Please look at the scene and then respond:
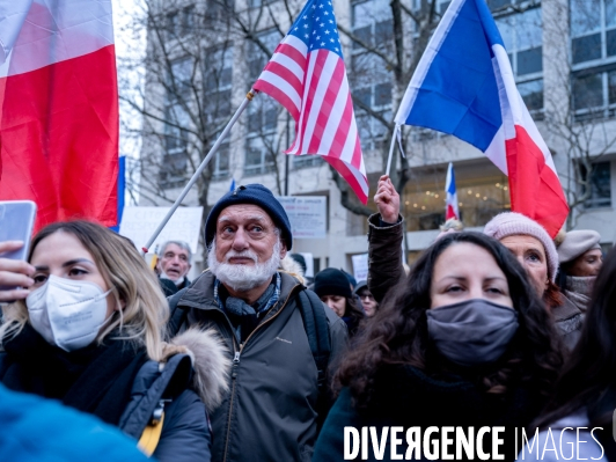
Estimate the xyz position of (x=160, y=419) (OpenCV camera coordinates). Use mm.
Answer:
(-459, 586, 1850)

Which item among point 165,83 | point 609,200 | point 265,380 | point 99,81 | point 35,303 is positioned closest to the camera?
point 35,303

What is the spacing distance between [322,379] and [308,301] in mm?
400

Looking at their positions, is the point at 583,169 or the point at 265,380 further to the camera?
the point at 583,169

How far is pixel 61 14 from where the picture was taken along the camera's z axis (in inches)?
135

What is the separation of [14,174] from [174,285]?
3186 mm

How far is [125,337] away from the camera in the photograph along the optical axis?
204cm

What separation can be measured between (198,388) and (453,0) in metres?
3.47

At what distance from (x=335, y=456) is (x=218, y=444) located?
754 millimetres

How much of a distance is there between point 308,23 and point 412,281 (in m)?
2.99

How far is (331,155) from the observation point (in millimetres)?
4461

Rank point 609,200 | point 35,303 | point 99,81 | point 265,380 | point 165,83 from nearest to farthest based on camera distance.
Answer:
point 35,303
point 265,380
point 99,81
point 165,83
point 609,200

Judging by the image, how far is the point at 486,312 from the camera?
1983 millimetres

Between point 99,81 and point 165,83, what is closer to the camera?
point 99,81

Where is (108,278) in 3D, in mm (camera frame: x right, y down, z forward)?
(-719, 171, 2142)

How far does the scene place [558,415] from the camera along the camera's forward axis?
1.59 metres

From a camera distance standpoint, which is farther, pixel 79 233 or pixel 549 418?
pixel 79 233

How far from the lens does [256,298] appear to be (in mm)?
3119

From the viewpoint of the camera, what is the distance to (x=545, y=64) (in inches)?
734

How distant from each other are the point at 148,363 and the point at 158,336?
0.19m

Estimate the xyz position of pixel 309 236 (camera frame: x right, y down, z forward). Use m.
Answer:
(0.03, 0.10, 10.13)

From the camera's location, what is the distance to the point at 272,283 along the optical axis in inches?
127

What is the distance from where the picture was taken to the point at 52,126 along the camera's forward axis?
3339 millimetres
